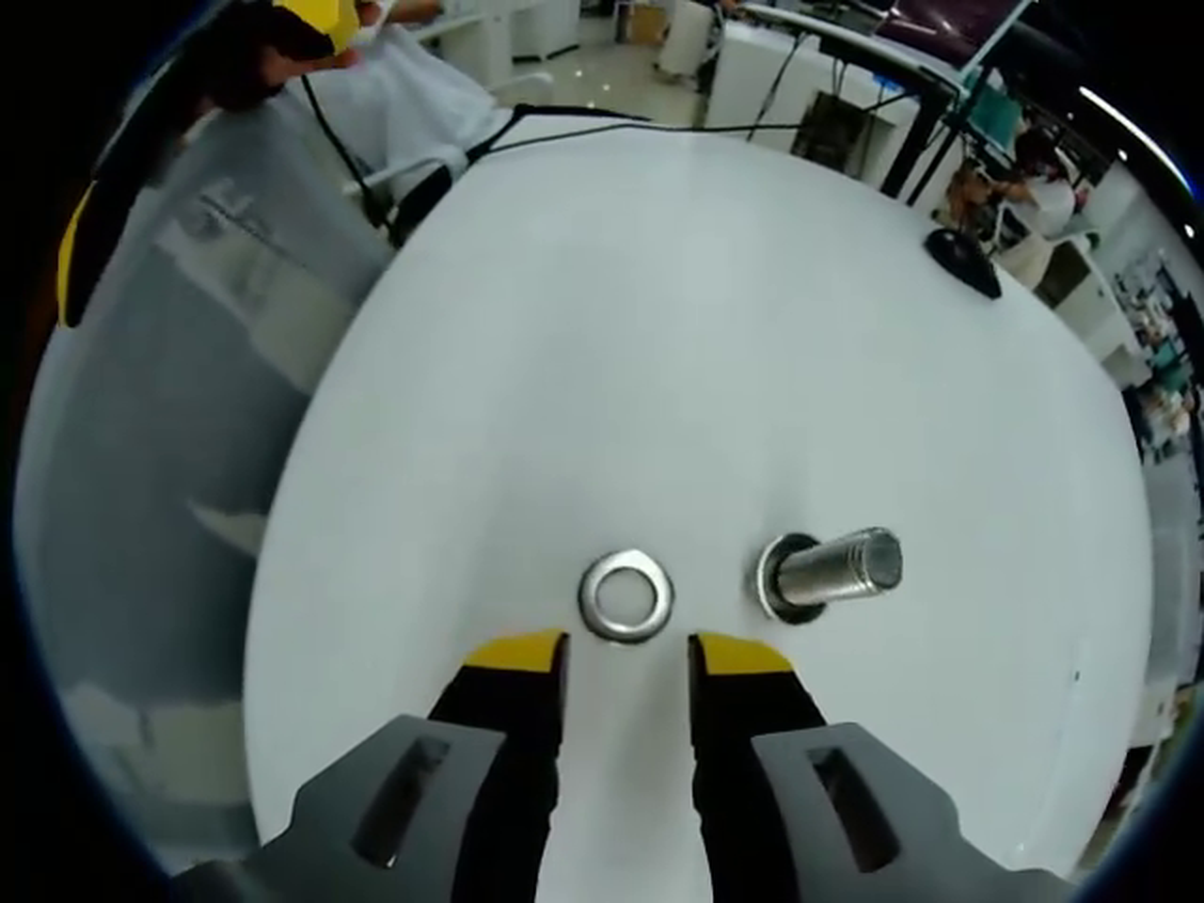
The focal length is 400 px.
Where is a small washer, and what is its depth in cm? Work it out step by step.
Pixel: (633, 559)
Edges: (578, 597), (672, 597)
Size in pixels = 672 - 578 = 94 px
Physical size: about 3.5 cm
Distance = focal length * physical size / size in pixels = 400 * 3.5 / 94 = 14.9 cm
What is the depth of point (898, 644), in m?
0.134
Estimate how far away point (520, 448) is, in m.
0.161
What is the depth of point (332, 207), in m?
0.167
